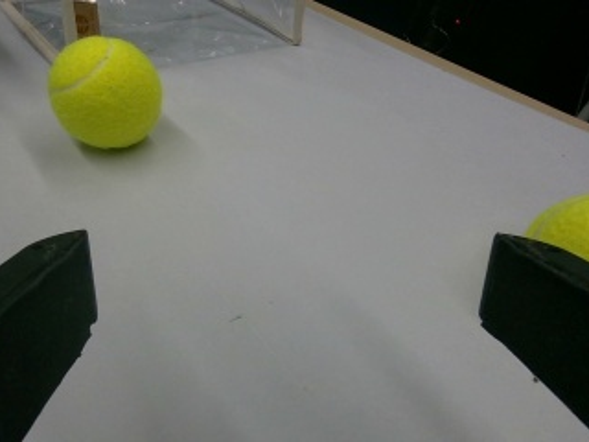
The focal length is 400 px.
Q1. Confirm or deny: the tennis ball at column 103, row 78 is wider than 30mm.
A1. Yep

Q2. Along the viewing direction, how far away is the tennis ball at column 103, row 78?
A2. 218mm

